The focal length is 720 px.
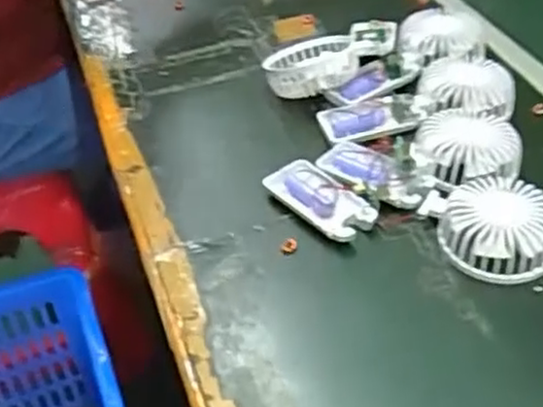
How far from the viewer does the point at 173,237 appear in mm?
566

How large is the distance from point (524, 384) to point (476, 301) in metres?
0.07

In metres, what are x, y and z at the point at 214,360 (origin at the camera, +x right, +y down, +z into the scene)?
(-0.038, 0.105, 0.481)

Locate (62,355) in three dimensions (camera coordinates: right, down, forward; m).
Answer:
(-0.292, 0.212, 1.026)

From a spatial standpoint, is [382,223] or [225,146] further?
[225,146]

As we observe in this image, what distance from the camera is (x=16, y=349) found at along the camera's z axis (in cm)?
99.0

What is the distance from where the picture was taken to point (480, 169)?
1.851ft

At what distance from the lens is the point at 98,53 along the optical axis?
77.5 cm

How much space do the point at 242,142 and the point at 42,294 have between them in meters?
0.44

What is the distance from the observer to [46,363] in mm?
1027

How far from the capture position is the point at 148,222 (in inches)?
23.07

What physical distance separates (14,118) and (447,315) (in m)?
0.60

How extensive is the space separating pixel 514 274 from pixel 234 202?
0.25 meters

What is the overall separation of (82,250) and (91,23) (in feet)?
1.23

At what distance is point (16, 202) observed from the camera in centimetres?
99.9

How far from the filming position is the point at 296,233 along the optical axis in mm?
554

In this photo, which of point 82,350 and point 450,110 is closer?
point 450,110

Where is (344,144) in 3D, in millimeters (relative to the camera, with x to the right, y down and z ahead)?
(63, -51, 614)

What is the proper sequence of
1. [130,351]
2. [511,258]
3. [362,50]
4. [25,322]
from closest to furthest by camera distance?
[511,258]
[362,50]
[25,322]
[130,351]

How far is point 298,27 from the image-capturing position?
0.77 m

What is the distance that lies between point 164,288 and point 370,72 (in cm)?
30.2

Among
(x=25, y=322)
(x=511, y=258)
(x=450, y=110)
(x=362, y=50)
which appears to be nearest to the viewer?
(x=511, y=258)

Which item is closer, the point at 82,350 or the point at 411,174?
the point at 411,174
